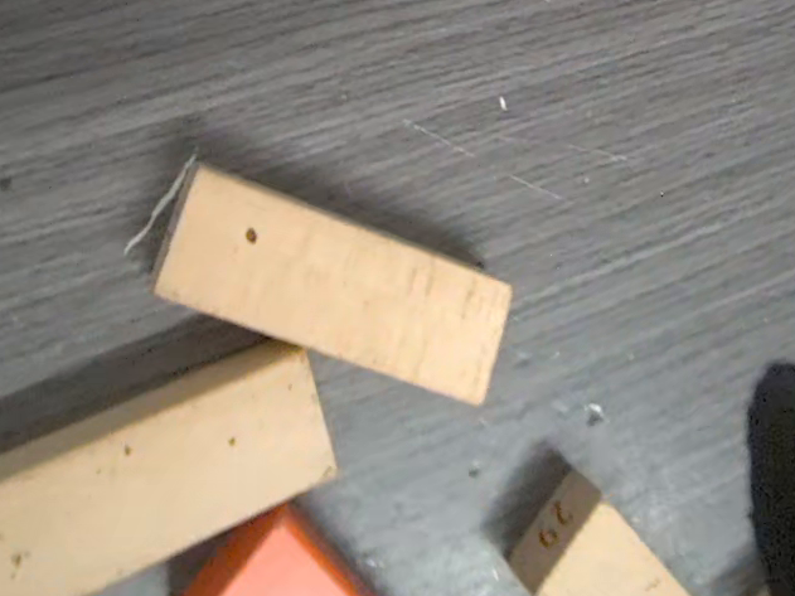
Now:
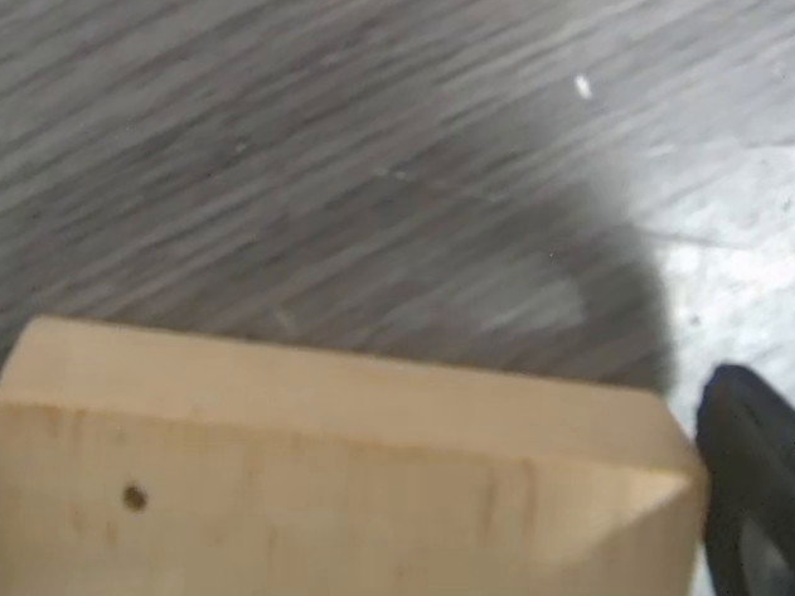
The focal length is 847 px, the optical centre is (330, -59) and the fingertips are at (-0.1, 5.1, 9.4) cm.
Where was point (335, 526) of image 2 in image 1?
[340, 273]
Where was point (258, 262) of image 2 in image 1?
[341, 158]
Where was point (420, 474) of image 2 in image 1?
[384, 255]
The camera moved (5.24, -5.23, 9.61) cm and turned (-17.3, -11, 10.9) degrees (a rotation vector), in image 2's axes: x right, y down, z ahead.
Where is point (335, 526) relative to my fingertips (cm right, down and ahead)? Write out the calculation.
In image 1: (340, 273)
Lens distortion: small
Corrected for the turn = (340, 273) rotated by (17.3, 11, -10.9) degrees = (536, -15)
Shift in y = -15 - 526 = -541 px
Pixels from centre = -15 - (-59) = 44 px
Depth = (focal length * move down - pixels from centre * move ahead) / shift = (847 * (-5.23) - 44 * 9.61) / (-541) = (-4429.81 - 422.84) / (-541) = -4852.65 / (-541) = 9.0 cm
Right of the camera ≈ 0.0 cm
Down from the camera ≈ 5.8 cm
From the fingertips = (right, down, depth) - fingertips = (0.0, 5.8, 9.0) - (-0.1, 5.1, 9.4) = (0.1, 0.7, -0.4) cm
Is that point where the fingertips would close? yes
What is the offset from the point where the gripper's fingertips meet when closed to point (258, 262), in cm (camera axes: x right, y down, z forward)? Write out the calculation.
In image 1: (341, 158)
Lens distortion: small
Corrected for the turn = (341, 158) rotated by (17.3, 11, -10.9) degrees = (520, -121)
Shift in y = -121 - 262 = -383 px
Pixels from centre = -121 - (-59) = -62 px
Depth = (focal length * move down - pixels from centre * move ahead) / shift = (847 * (-5.23) - (-62) * 9.61) / (-383) = (-4429.81 - (-595.82)) / (-383) = -3833.99 / (-383) = 10.0 cm
Right of the camera ≈ -0.8 cm
Down from the camera ≈ 3.6 cm
From the fingertips = (right, down, depth) - fingertips = (-0.8, 3.6, 10.0) - (-0.1, 5.1, 9.4) = (-0.7, -1.5, 0.6) cm
Is that point where the fingertips would close? maybe
